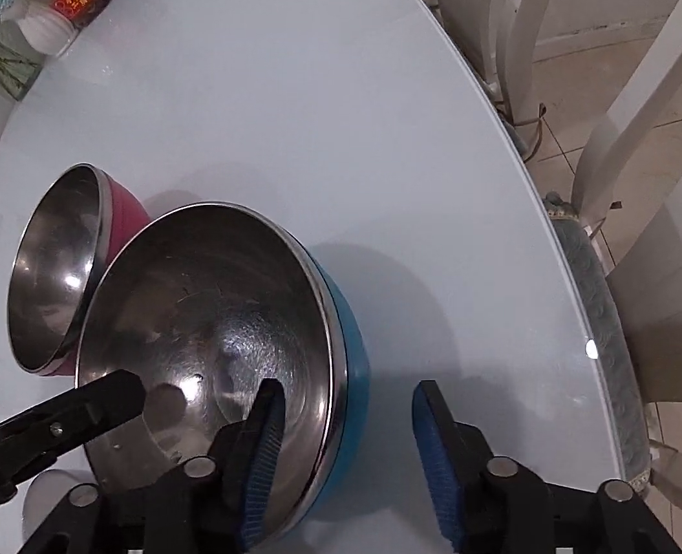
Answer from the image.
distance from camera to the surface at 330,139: 19.2cm
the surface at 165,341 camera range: 15.1cm
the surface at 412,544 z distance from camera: 12.7cm
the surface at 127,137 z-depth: 27.5cm
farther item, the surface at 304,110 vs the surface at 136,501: the surface at 304,110
